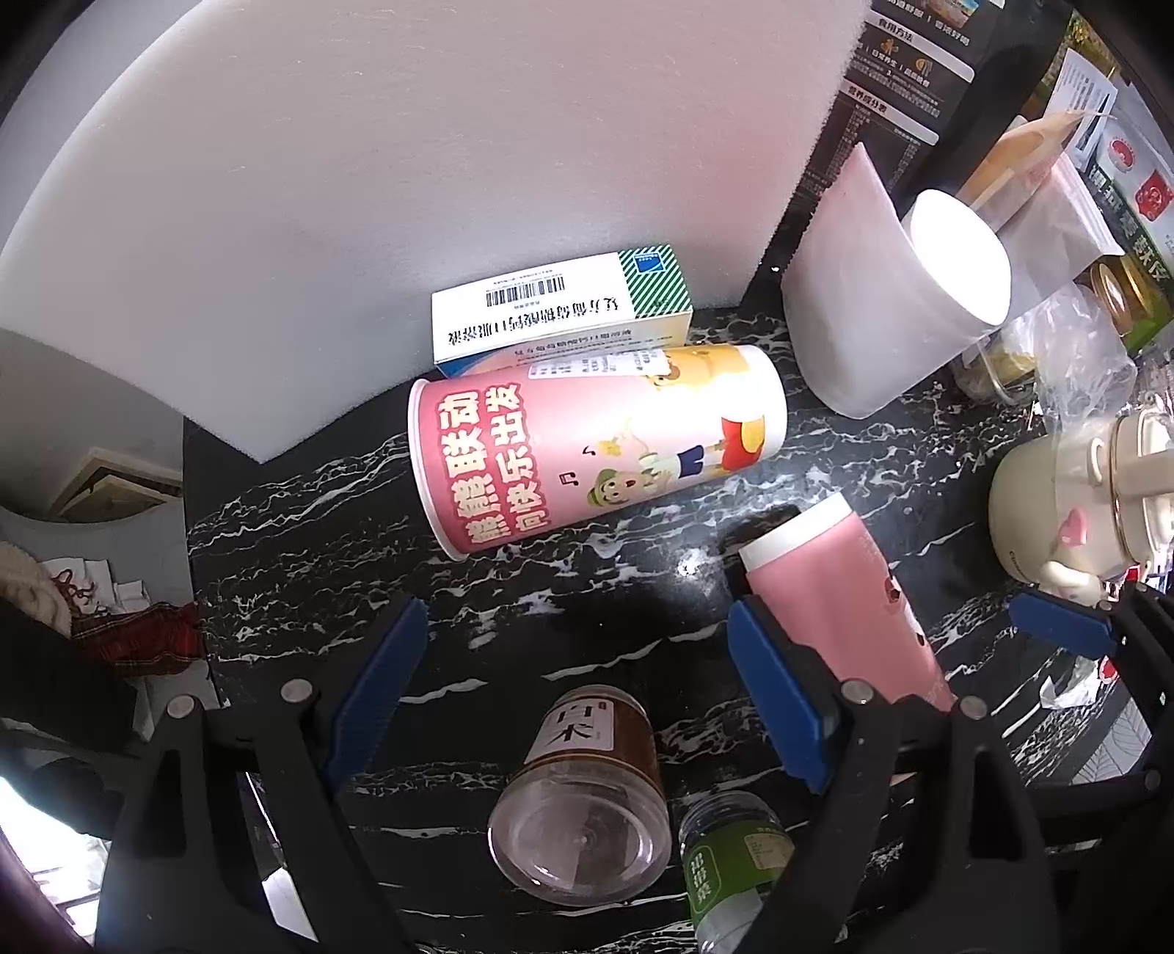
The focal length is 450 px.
[request] Is the larger pink cartoon cup @ x=515, y=452's width bigger than 6.3 inches? True or false?
[reply] False
[request] Calculate the distance from the larger pink cartoon cup @ x=515, y=452 to the white foam board @ x=242, y=233. Measure in inches. Leave out the unit.
[reply] 5.7
[request] I want to know how far the white foam board @ x=242, y=233 is from the camera. Measure in inches. Leave out the unit.
[reply] 4.6
